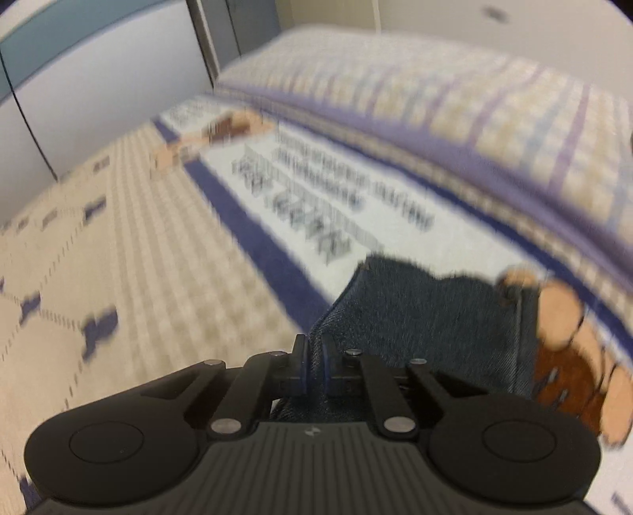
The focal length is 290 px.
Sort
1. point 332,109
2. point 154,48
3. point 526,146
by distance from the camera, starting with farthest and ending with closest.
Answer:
point 154,48, point 332,109, point 526,146

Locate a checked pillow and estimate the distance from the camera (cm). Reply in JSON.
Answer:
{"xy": [475, 99], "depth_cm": 26.7}

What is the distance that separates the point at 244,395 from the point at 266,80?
0.671 metres

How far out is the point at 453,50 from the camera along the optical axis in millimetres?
452

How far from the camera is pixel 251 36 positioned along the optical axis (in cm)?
238.8

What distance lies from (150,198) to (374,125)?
1.120 ft

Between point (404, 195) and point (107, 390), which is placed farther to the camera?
point (404, 195)

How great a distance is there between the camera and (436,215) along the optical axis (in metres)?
0.256

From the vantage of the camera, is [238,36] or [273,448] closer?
[273,448]

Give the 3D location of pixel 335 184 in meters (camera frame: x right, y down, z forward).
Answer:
(0.025, -0.093, 0.314)

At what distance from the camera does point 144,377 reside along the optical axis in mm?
199

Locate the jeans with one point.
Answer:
[435,317]

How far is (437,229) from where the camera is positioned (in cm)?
24.4

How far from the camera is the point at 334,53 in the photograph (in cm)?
50.3

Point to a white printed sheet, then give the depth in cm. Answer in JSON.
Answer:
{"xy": [317, 198], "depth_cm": 30.3}

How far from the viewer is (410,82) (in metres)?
0.331

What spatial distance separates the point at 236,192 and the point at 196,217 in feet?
0.190

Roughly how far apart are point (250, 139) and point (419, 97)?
271mm

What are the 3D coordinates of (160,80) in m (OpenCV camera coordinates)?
(-0.679, -0.841, 0.983)

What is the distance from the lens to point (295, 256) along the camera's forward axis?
25.6 centimetres
